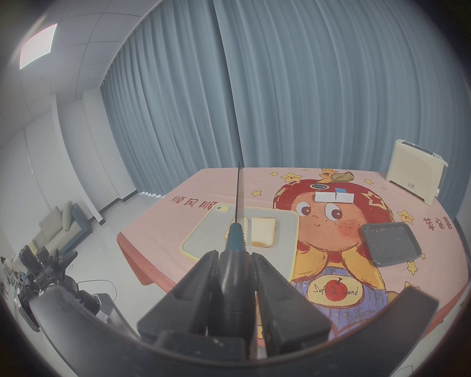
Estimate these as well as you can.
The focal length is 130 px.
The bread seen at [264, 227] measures 5.4 centimetres across.
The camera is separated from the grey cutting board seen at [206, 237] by 29.8 centimetres.
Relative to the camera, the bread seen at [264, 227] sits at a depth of 28.2 centimetres.
